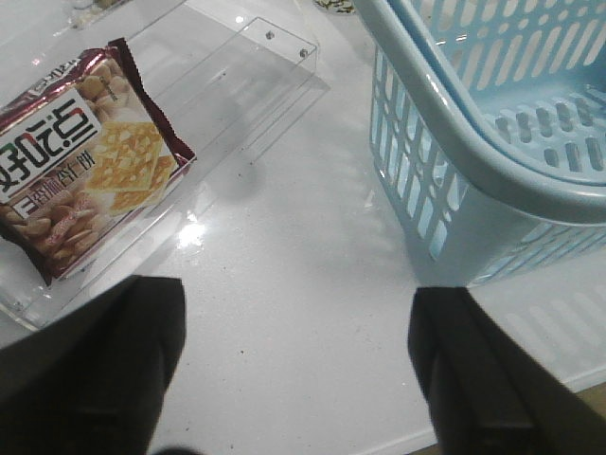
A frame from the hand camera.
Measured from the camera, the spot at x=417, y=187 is 337 mm away.
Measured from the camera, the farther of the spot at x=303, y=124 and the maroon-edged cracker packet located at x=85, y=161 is the spot at x=303, y=124.
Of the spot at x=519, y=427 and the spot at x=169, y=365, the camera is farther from the spot at x=169, y=365.
